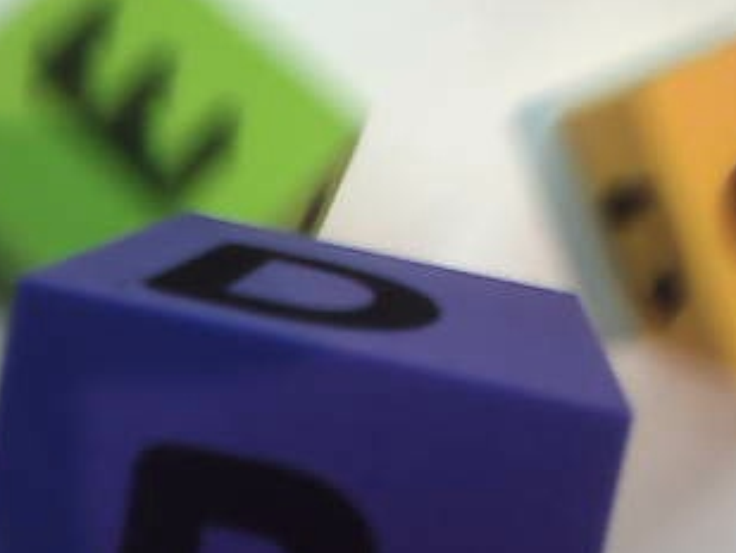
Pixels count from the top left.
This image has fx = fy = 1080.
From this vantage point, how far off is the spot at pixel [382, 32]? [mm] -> 214 millimetres.
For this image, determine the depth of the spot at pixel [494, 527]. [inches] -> 3.4 inches.
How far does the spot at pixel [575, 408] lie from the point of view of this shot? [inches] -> 3.3 inches.
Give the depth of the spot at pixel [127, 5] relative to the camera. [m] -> 0.153 metres.
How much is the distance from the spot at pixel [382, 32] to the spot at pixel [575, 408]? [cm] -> 14.3 centimetres.
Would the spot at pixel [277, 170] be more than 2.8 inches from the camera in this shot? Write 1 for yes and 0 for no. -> 1
